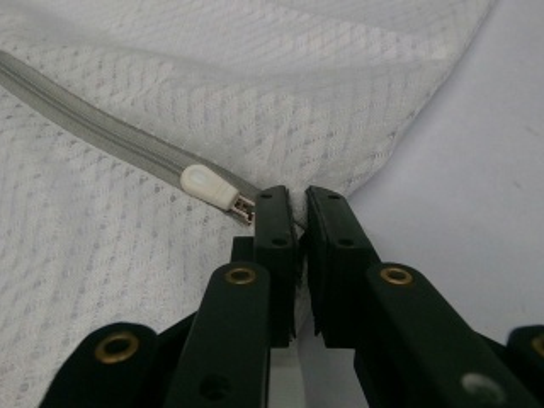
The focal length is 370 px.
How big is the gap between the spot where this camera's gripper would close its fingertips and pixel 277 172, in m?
0.020

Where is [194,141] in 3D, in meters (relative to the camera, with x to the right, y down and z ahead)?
(-0.027, -0.022, 0.130)

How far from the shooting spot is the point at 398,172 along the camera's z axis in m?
0.128

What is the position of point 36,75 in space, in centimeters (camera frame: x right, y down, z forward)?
(-10.1, -5.5, 15.5)

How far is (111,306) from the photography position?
3.91 inches

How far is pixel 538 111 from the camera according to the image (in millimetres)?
145

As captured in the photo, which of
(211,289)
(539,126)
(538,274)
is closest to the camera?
(211,289)

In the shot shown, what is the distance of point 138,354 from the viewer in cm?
5.6

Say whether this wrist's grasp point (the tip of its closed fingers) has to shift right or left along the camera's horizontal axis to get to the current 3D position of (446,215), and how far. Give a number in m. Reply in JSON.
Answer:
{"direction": "right", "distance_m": 0.052}

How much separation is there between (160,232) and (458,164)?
106mm

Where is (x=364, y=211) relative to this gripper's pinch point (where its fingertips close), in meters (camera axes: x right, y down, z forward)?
(0.023, -0.006, 0.007)

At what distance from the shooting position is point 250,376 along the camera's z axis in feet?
0.165

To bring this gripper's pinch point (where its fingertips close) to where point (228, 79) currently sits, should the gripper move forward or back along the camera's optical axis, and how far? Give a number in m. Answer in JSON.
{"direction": "forward", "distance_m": 0.030}

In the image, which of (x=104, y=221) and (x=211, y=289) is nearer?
(x=211, y=289)

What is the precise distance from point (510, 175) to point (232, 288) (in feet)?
0.373

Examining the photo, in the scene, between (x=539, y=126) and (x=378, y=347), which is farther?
(x=539, y=126)

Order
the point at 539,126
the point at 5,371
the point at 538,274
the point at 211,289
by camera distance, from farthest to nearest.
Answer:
the point at 539,126 > the point at 538,274 > the point at 5,371 > the point at 211,289

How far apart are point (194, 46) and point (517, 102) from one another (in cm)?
14.1

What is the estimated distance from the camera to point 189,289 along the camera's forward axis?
10.0 cm

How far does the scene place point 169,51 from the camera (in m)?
0.173

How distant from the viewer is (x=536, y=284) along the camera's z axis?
113 millimetres

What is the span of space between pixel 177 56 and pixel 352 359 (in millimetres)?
143

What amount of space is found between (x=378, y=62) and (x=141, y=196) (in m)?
0.110

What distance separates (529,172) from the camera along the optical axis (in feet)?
0.431

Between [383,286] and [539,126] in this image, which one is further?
[539,126]

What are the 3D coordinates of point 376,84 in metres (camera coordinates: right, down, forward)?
(0.039, -0.045, 0.140)

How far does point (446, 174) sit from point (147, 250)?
104mm
